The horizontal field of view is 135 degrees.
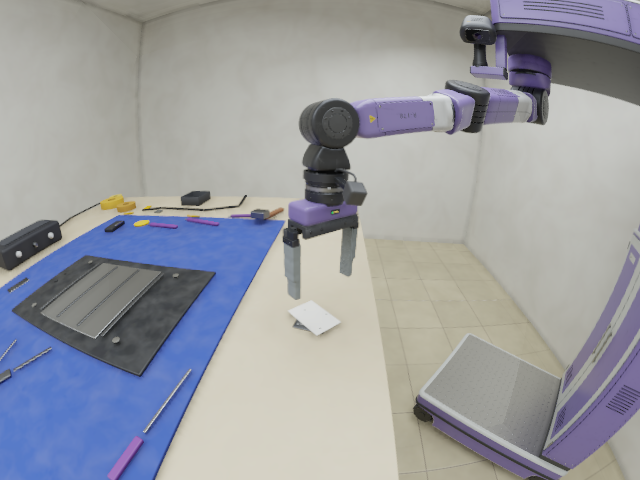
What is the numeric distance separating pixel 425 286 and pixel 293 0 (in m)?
2.90

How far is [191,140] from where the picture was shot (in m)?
2.53

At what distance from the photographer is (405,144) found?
2.42 metres

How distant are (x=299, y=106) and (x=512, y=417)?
2.73 metres

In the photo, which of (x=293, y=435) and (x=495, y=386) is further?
(x=495, y=386)

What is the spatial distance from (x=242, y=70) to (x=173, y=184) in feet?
4.82

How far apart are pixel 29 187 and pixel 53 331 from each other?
1994 mm

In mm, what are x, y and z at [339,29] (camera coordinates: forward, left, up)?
(2016, -184, 1987)

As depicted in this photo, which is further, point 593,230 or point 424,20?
point 424,20

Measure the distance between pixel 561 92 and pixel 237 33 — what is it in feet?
9.26

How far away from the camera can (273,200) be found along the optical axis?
1.30 m

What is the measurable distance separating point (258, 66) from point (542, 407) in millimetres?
3204

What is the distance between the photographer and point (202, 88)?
2308mm

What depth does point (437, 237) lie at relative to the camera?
2762mm

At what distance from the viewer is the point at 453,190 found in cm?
254.7

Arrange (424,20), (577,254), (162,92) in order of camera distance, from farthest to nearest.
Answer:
(162,92) → (424,20) → (577,254)

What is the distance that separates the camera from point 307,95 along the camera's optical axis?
7.565 ft

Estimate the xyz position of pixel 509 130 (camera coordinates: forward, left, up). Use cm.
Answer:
(179.2, -162.3, 93.8)

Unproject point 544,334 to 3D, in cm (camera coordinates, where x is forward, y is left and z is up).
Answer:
(130.0, -150.7, -63.4)

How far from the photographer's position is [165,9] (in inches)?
71.67

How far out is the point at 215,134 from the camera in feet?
8.20

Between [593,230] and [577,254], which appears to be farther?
[577,254]

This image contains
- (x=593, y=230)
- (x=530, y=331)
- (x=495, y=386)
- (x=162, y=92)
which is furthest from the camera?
(x=162, y=92)
